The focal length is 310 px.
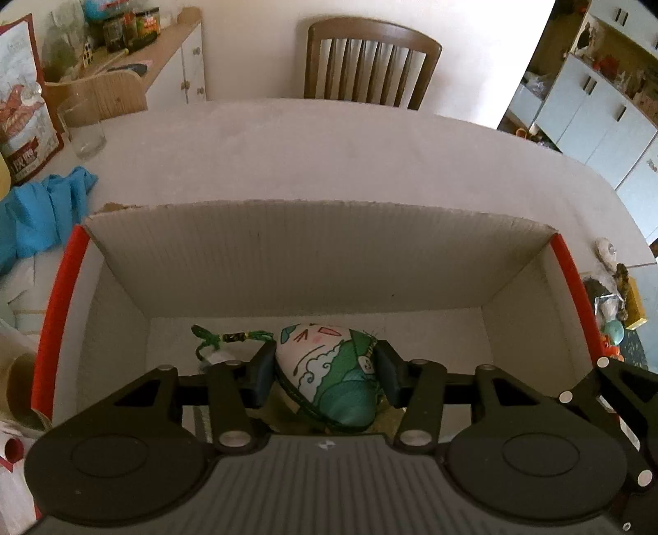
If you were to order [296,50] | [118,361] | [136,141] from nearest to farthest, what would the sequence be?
1. [118,361]
2. [136,141]
3. [296,50]

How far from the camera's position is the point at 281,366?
4.75 inches

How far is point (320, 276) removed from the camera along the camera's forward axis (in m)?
0.17

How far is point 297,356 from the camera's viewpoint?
12.0cm

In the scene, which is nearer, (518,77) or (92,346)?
(92,346)

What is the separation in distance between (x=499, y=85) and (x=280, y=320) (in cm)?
148.1

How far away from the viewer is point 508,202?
1.098ft

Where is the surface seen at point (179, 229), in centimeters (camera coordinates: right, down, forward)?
(-6.9, -2.2, 13.1)

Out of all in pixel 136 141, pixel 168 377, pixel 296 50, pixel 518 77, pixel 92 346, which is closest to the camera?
pixel 168 377

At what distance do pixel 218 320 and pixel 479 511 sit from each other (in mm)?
196

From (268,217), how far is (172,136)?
277 mm

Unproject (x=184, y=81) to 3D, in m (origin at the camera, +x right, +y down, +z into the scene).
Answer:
(-0.337, -0.458, 0.562)

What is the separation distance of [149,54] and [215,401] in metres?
0.69

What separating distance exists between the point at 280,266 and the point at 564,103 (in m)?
2.80

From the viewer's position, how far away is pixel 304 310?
208mm

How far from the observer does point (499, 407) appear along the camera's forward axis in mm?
66

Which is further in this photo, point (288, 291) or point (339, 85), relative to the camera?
point (339, 85)

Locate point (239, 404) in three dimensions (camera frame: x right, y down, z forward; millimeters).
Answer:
(-23, 34, 74)

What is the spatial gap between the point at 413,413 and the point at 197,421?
153 mm

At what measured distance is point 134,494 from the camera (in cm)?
3.8

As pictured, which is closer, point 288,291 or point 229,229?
point 229,229

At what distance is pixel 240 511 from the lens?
4.0cm

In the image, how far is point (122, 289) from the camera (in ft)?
0.51
